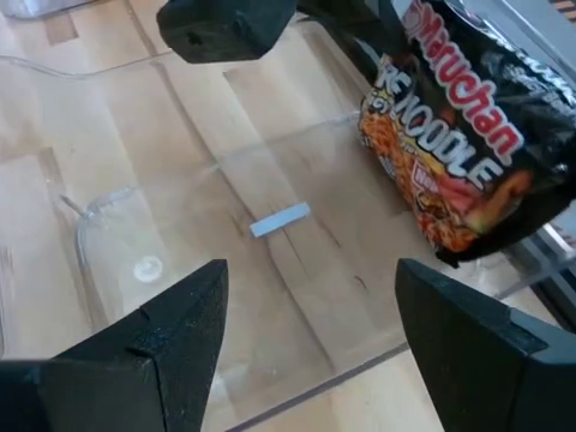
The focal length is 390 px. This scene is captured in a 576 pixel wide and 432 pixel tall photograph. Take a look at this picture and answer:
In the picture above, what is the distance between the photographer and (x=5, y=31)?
0.32 meters

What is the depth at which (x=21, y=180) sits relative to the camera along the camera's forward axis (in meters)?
0.26

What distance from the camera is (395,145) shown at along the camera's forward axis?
0.727 ft

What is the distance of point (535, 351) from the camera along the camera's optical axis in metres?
0.06

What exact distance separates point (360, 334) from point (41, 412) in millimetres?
201

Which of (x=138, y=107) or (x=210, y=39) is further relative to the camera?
(x=138, y=107)

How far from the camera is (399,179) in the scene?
0.24m

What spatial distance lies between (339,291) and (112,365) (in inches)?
7.37

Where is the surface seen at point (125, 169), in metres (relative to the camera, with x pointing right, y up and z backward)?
(-0.110, 0.031, -0.263)

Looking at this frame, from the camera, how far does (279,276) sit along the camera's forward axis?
0.23 m

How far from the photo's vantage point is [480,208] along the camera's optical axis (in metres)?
0.18

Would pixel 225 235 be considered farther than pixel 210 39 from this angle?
Yes

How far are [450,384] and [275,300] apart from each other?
154 millimetres

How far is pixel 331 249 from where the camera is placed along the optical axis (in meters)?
0.24

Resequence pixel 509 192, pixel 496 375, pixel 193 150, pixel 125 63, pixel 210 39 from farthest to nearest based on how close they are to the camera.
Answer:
1. pixel 125 63
2. pixel 193 150
3. pixel 509 192
4. pixel 210 39
5. pixel 496 375

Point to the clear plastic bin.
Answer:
[46,156]

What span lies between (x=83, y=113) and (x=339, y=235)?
20.4 cm

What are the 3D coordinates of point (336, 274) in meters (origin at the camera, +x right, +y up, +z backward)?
(0.029, -0.035, -0.236)
